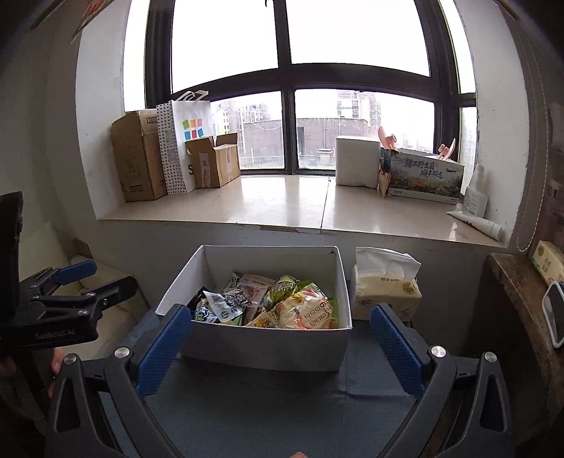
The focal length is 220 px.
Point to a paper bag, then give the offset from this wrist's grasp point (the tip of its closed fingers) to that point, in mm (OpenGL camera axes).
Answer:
(181, 140), offset (-392, 451, -609)

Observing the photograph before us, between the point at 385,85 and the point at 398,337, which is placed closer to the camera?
the point at 398,337

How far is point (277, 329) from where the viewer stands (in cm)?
25.8

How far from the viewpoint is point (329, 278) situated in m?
0.443

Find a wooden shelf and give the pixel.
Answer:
[521,292]

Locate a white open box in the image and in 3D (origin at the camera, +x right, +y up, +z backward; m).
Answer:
(268, 347), at (-0.014, -0.146, -0.281)

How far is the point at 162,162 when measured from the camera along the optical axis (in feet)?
2.543

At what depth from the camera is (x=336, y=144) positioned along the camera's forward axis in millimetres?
704

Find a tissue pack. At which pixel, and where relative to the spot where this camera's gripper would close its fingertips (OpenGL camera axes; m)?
(386, 292), offset (0.197, -0.053, -0.225)

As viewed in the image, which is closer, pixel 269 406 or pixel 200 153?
pixel 269 406

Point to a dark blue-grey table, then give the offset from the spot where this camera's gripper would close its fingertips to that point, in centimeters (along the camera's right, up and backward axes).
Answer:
(268, 412), offset (-1.6, -21.5, -12.2)

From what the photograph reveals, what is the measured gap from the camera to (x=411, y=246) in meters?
0.428

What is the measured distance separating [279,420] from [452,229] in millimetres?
592

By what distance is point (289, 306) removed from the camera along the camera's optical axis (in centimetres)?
33.5

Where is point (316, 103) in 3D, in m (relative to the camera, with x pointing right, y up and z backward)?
(0.172, 0.631, -0.811)

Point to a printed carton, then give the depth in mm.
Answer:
(423, 176), 597 mm

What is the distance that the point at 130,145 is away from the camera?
679 mm

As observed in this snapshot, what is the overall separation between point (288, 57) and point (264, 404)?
114.8 centimetres

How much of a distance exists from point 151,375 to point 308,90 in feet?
3.451

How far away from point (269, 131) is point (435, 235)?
83.5 centimetres

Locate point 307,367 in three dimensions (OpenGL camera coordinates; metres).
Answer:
(0.047, -0.198, -0.304)

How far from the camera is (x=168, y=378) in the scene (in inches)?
11.61

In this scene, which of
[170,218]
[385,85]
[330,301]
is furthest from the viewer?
[385,85]
